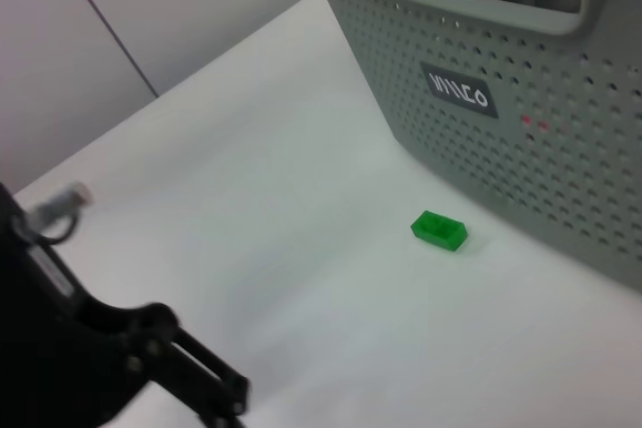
the small green block at (438, 230) width, estimated (cm)	2
estimated depth of the storage bin at (543, 133) (cm)	29
real length of the small green block at (438, 230) (cm)	3
